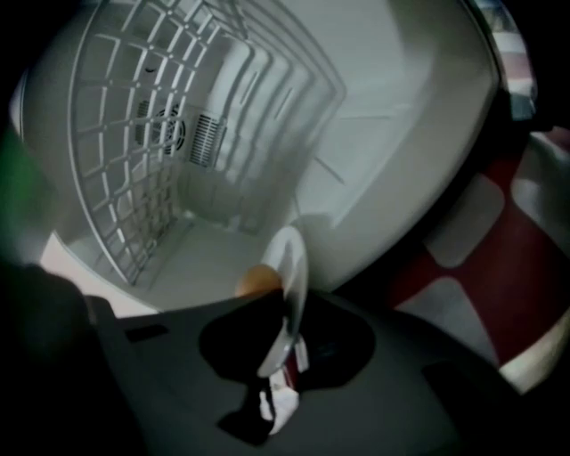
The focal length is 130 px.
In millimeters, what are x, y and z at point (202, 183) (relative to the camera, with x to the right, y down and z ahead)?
(-169, -82, 233)

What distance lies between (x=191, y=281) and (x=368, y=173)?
0.272m

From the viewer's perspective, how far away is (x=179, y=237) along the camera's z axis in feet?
0.735

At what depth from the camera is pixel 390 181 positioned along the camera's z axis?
0.065 metres

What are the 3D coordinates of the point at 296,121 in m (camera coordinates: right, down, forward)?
(0.013, -0.164, 0.183)

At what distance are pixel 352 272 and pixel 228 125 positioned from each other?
0.256m

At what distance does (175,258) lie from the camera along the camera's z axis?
0.193 m

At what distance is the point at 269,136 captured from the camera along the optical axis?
0.642ft

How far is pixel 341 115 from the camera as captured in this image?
13.6 cm

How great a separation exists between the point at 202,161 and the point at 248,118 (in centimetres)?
11.2

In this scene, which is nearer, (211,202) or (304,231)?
(304,231)

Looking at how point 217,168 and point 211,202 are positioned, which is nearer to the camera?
point 217,168

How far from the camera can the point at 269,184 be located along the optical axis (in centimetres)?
24.9

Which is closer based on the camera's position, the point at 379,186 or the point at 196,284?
the point at 379,186

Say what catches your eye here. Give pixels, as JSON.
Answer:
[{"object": "brown egg", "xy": [257, 281]}, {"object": "wire shelf", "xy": [124, 150]}, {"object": "plate", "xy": [291, 276]}]

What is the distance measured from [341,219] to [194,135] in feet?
0.863

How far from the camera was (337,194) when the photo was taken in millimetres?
106

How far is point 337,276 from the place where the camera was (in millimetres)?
87
